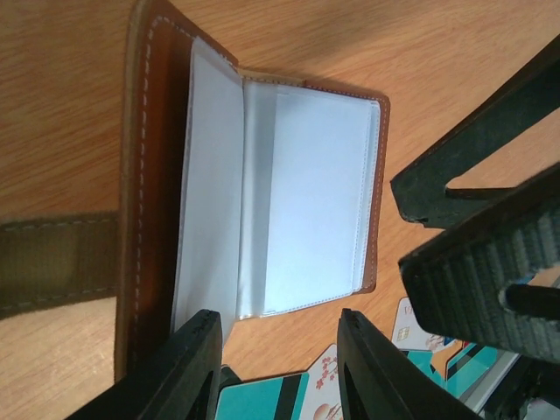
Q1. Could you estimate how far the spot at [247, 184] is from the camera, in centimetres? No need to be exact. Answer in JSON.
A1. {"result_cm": 13}

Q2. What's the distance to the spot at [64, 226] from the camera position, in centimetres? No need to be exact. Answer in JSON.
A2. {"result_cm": 11}

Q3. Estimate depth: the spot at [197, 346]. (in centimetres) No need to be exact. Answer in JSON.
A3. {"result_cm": 7}

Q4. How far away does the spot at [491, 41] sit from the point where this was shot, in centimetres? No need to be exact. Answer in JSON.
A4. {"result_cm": 21}

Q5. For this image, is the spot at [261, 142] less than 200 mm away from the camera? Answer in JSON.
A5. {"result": true}

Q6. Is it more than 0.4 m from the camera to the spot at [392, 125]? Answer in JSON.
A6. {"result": false}

